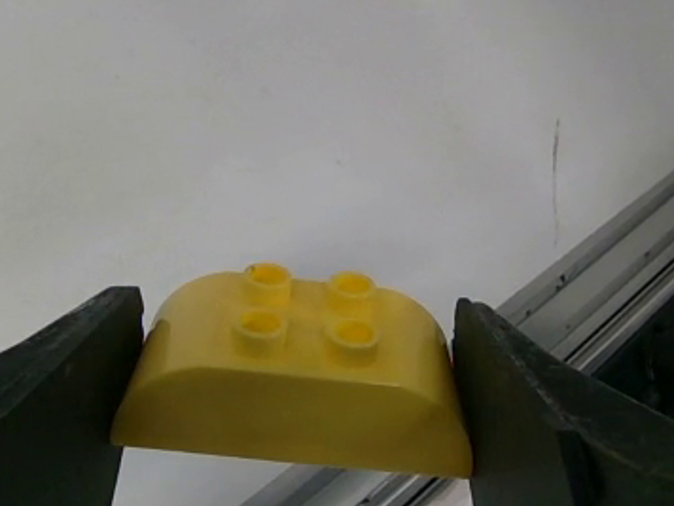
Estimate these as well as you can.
Tell me how far into the scene the spot at (0, 124) sits, measured from the camera. Report lengths in centimeters. 38.3 centimeters
Tell me how far into the scene the rounded yellow lego at (290, 370) sits, measured from the camera. Report lengths in centimeters. 12.0 centimeters
Tell me how far into the scene the spot at (479, 317) sits, measured from the camera. Report lengths in centimeters. 13.1 centimeters
Tell me how far into the scene the spot at (544, 290) sits, measured from the camera. Report lengths in centimeters. 53.6 centimeters
Tell me how far into the scene the spot at (254, 112) sits, measured from the camera. Report lengths in centimeters. 44.9 centimeters
